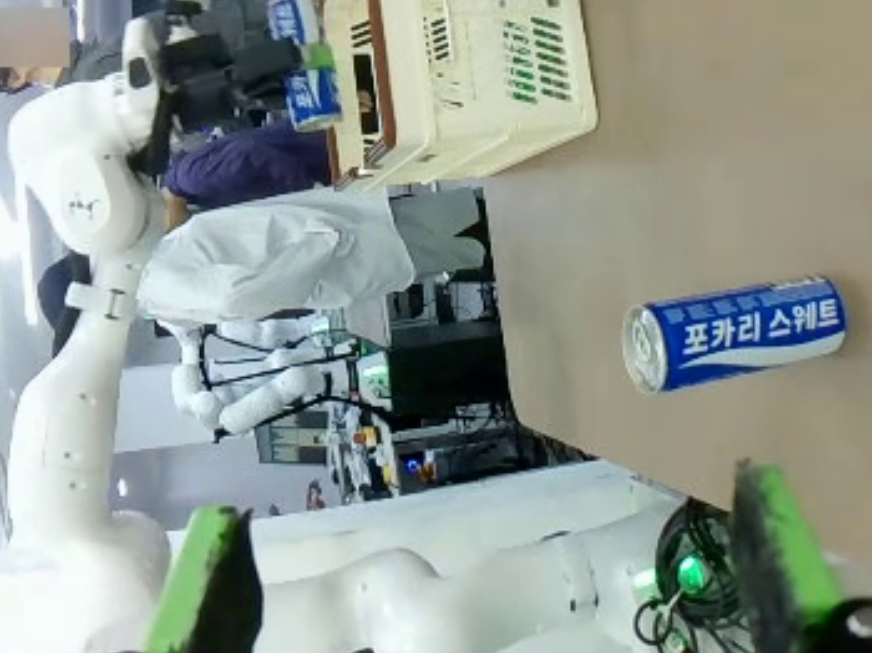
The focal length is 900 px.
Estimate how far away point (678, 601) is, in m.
0.935
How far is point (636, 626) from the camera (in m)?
0.947
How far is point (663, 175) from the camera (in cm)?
72.9
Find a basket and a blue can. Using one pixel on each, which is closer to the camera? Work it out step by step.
Basket: pixel (457, 38), depth ≈ 79.0 cm
Blue can: pixel (688, 340), depth ≈ 49.5 cm
Depths: 49.5 < 79.0
Closer to the camera: blue can
